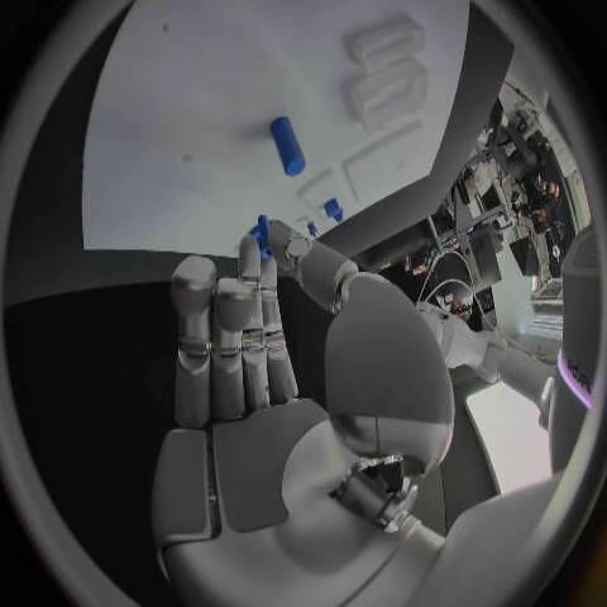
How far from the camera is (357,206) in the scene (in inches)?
11.80

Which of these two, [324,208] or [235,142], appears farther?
[324,208]

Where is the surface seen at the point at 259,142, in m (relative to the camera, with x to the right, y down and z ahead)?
(-0.034, -0.112, 0.121)

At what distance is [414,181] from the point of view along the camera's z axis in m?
0.263

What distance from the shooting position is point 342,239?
472 mm

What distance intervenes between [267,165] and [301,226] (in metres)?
0.156

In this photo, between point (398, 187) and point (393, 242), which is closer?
point (398, 187)

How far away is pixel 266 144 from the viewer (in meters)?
0.126

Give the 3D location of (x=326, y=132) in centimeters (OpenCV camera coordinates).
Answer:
(2.7, -13.2, 13.2)

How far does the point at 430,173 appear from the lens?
0.249 metres

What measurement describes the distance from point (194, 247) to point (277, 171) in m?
0.148

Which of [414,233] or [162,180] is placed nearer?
[162,180]

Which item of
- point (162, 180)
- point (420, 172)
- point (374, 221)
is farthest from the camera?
point (374, 221)

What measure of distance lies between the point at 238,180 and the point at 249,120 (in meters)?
0.058

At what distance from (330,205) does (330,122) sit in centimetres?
11.5

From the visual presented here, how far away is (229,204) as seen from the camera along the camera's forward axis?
6.93 inches

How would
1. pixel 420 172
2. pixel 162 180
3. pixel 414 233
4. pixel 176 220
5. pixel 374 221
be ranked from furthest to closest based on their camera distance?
pixel 414 233
pixel 374 221
pixel 420 172
pixel 176 220
pixel 162 180

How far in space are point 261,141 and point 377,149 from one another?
0.143m

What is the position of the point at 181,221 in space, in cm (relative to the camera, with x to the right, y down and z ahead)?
(-13.5, -7.4, 16.0)

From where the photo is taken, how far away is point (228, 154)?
0.119 metres

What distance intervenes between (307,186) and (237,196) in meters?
0.091

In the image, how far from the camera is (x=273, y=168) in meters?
0.156

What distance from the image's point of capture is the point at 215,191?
0.150 meters
